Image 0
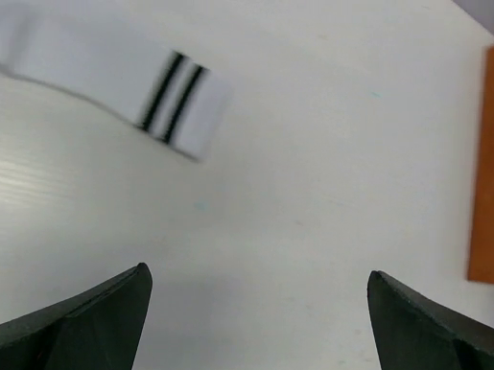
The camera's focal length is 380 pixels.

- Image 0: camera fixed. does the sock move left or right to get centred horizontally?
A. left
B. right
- B
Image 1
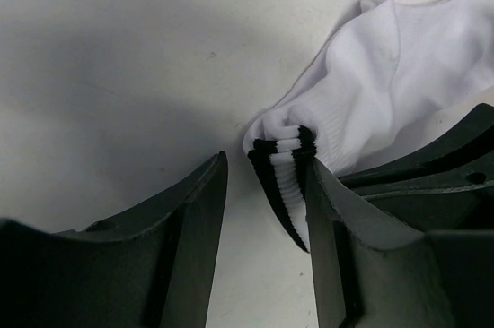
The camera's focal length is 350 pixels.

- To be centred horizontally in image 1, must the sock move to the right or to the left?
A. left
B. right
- A
